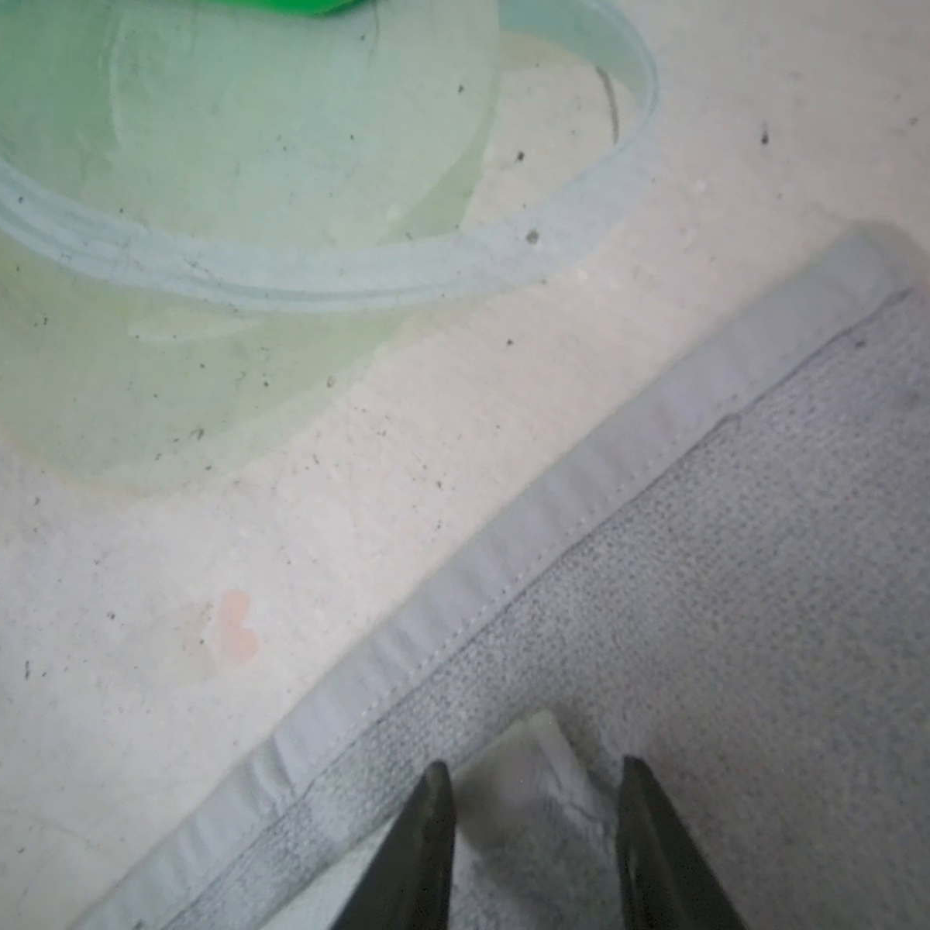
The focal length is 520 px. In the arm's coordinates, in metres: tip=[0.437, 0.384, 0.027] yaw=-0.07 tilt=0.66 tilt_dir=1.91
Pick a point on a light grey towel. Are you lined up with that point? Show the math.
Light grey towel: at (918, 637)
Spot straight below the gripper: (541, 773)
Error right in the picture ~ 0.066 m
Error up in the picture ~ 0.027 m
Picture right, in the arm's axes = (cos(yaw), sin(yaw)) = (cos(-0.07), sin(-0.07)) = (0.998, -0.070)
Picture up, in the arm's axes = (-sin(yaw), cos(yaw)) = (0.070, 0.998)
Move = error right * picture right + error up * picture up = 0.066 * (0.998, -0.070) + 0.027 * (0.070, 0.998) = (0.068, 0.022) m
Goal = tip + move = (0.437, 0.384) + (0.068, 0.022) = (0.505, 0.406) m
Distance to move = sqrt(0.068**2 + 0.022**2) = 0.071 m
Lined up (within 0.02 m)? 0.071 >= 0.02, so no
